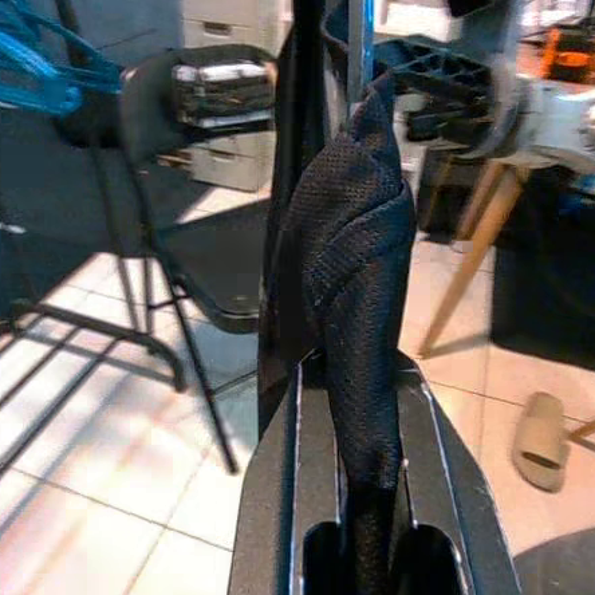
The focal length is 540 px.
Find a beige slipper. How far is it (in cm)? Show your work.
Pixel: (540, 449)
Endpoints: (516, 436), (567, 446)
Apparent size = √((567 − 516)² + (446 − 436)²) = 52 px
True size ≈ 10.7 cm
Depth = focal length × true size / apparent size = 540 × 10.7 / 52 = 111.1 cm
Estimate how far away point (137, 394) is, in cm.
115.7
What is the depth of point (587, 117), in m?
0.348
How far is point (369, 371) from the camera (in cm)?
7.6
